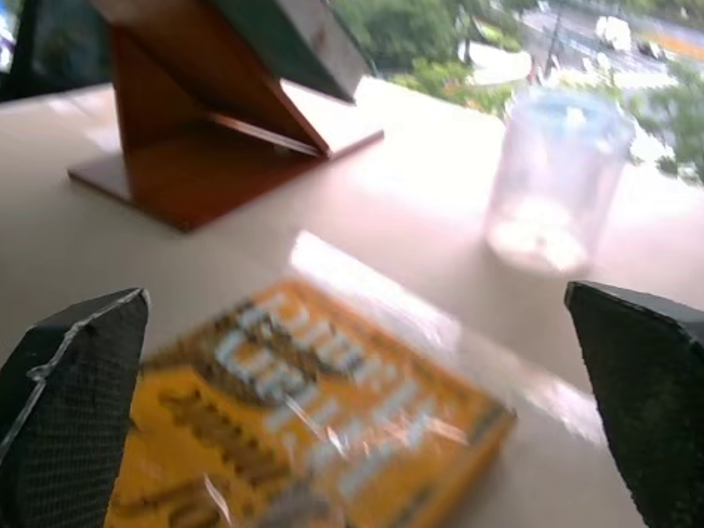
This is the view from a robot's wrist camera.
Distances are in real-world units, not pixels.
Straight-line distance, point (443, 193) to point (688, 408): 0.419 m.
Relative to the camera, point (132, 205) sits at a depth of 0.432 m.
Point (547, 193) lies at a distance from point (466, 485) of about 0.204 m.
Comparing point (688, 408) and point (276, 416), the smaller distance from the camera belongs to point (688, 408).
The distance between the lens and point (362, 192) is 0.480 m.
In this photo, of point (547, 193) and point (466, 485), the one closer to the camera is point (466, 485).
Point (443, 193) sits 0.484 m from the camera.
